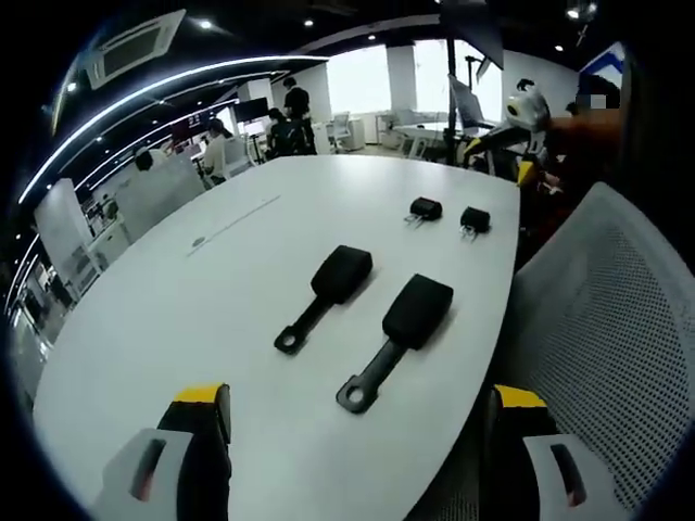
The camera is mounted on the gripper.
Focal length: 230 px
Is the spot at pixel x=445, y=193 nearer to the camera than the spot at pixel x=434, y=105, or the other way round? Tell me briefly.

The spot at pixel x=445, y=193 is the nearer one.

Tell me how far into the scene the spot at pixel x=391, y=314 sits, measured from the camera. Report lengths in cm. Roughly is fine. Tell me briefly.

Roughly 22 centimeters.

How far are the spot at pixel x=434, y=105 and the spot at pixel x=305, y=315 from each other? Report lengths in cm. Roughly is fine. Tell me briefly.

Around 410 centimeters, point to point.

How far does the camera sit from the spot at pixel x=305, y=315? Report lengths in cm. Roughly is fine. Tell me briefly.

Maybe 25 centimeters.

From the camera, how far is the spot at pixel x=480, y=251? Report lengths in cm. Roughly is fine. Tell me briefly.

Somewhere near 30 centimeters.

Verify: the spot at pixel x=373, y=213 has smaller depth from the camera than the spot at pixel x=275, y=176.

yep

